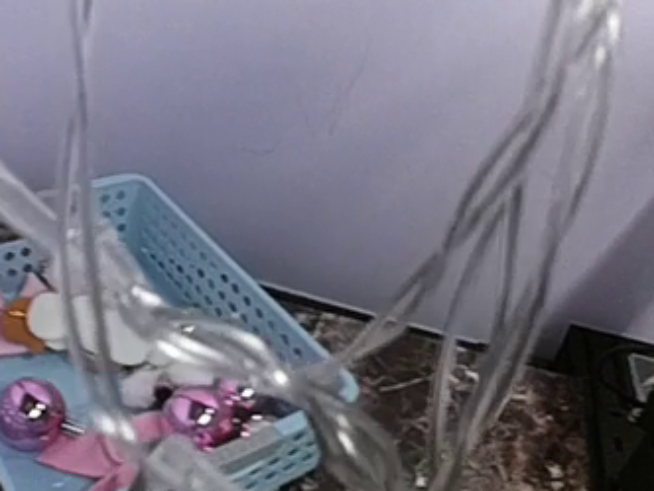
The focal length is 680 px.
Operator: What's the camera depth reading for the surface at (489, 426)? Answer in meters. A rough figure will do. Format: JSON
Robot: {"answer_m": 0.50}
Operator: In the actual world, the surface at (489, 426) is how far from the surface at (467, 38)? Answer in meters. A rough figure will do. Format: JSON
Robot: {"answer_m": 0.31}
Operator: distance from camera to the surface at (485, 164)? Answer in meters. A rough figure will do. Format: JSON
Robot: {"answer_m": 0.56}
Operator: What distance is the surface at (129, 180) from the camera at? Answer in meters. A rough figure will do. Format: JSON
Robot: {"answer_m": 0.55}
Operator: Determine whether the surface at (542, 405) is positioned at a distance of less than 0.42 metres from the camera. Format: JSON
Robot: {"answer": false}
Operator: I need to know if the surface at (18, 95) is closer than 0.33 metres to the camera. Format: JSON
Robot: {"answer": false}
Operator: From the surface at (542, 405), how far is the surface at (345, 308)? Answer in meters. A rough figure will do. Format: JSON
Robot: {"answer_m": 0.22}
